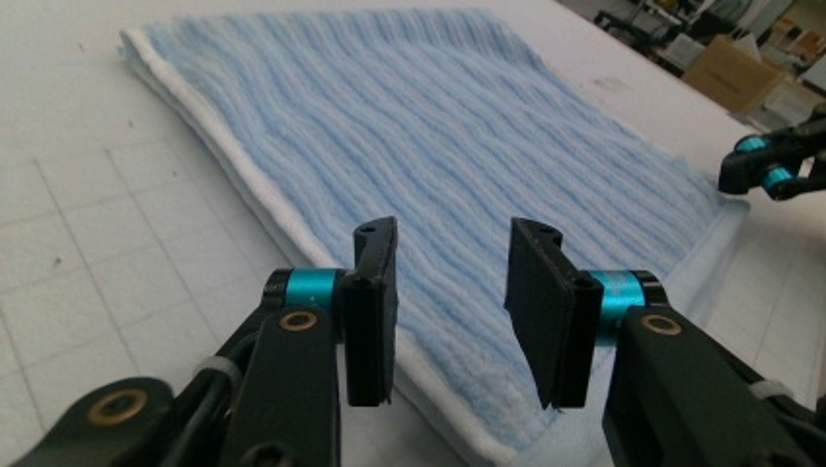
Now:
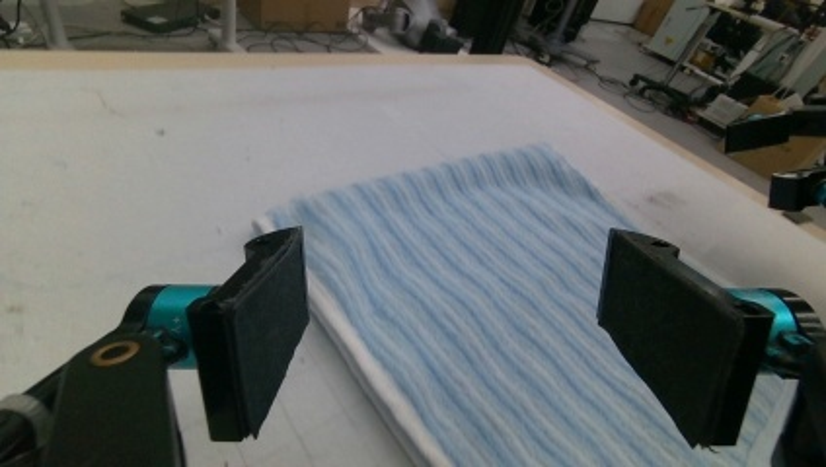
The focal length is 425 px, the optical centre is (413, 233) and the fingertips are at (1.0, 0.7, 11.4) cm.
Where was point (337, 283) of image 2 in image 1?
[221, 94]
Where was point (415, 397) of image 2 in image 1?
[304, 205]
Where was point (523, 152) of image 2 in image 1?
[460, 12]
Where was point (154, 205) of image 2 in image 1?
out of view
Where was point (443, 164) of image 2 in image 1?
[367, 10]
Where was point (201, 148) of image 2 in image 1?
out of view
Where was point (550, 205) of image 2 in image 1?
[487, 65]
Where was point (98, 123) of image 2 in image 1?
out of view
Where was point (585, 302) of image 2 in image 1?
[512, 146]
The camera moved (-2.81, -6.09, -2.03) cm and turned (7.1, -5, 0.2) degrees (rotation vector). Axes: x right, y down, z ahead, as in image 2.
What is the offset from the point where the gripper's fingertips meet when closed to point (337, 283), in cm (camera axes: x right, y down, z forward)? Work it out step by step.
In image 1: (221, 94)
Lens distortion: small
Corrected for the turn = (221, 94) rotated by (-7.1, 5, -0.2) degrees = (269, 155)
Parallax in y = 155 − 283 = -128 px
Pixels from centre = 155 − 233 = -78 px
Depth = (focal length × move down − pixels from centre × move ahead) / parallax = (425 × (-6.09) − (-78) × (-2.03)) / (-128) = (-2588.25 − 158.34) / (-128) = -2746.59 / (-128) = 21.5 cm
Right of the camera = (x − centre x) × depth / focal length = (337 − 413) × 21.5 / 425 = -3.8 cm
Down from the camera = (y − centre y) × depth / focal length = (283 − 233) × 21.5 / 425 = 2.5 cm
Offset = (right, down, depth) − fingertips = (-3.8, 2.5, 21.5) − (1.0, 0.7, 11.4) = (-4.8, 1.8, 10.1) cm
Between the fingers? no
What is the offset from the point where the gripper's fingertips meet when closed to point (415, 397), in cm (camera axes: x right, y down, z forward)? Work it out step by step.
In image 1: (304, 205)
Lens distortion: small
Corrected for the turn = (304, 205) rotated by (-7.1, 5, -0.2) degrees = (343, 258)
Parallax in y = 258 − 397 = -139 px
Pixels from centre = 258 − 233 = 25 px
Depth = (focal length × move down − pixels from centre × move ahead) / parallax = (425 × (-6.09) − 25 × (-2.03)) / (-139) = (-2588.25 − (-50.75)) / (-139) = -2537.5 / (-139) = 18.3 cm
Right of the camera = (x − centre x) × depth / focal length = (415 − 413) × 18.3 / 425 = 0.1 cm
Down from the camera = (y − centre y) × depth / focal length = (397 − 233) × 18.3 / 425 = 7.1 cm
Offset = (right, down, depth) − fingertips = (0.1, 7.1, 18.3) − (1.0, 0.7, 11.4) = (-0.9, 6.4, 6.9) cm
Between the fingers? no
